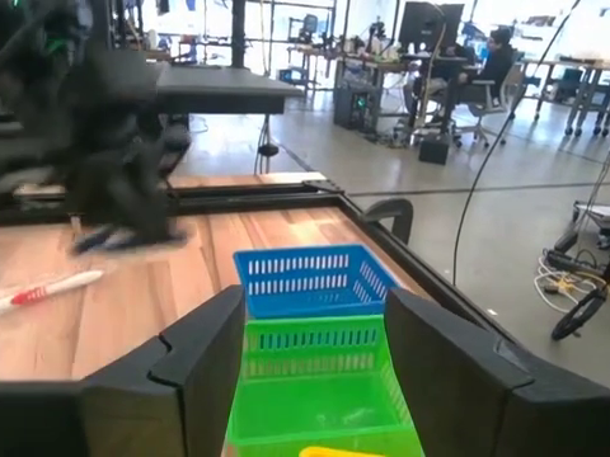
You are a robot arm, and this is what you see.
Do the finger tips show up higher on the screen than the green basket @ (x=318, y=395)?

Yes.

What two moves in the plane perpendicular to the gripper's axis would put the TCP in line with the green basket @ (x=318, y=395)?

Move the gripper 1.7 cm right and 19.3 cm down.

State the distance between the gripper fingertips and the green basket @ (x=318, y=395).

Looks like 26.1 cm.

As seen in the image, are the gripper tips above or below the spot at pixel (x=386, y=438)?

The gripper tips appear above the spot at pixel (x=386, y=438) in the image.

